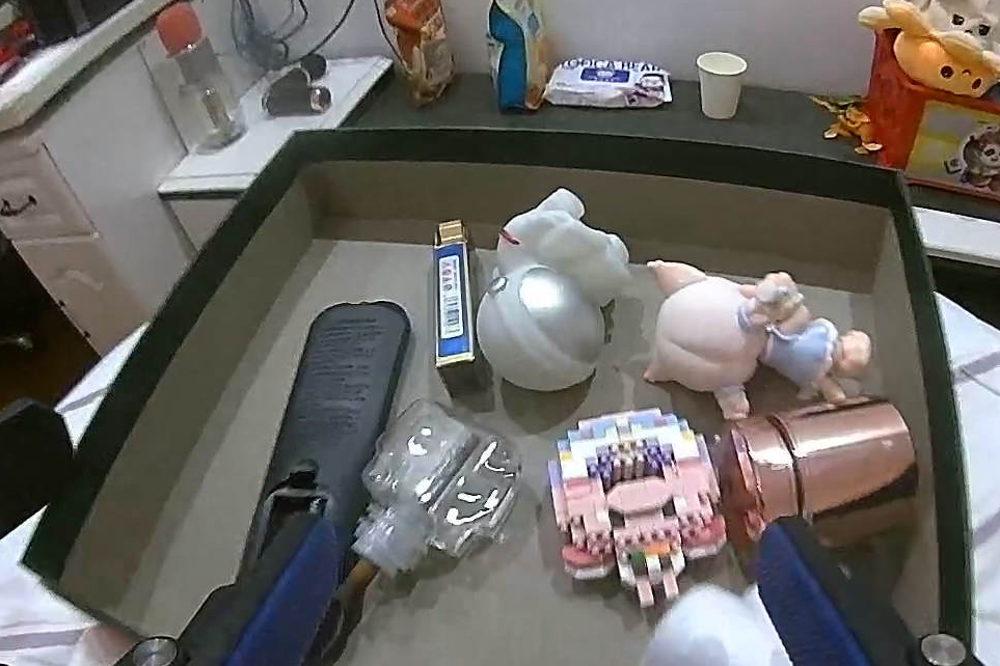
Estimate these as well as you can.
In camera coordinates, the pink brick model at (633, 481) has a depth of 18.9 centimeters.
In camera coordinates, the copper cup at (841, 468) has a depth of 16.7 centimeters.
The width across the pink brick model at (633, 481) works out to 4.9 centimeters.
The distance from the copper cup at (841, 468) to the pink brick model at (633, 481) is 6.2 centimeters.
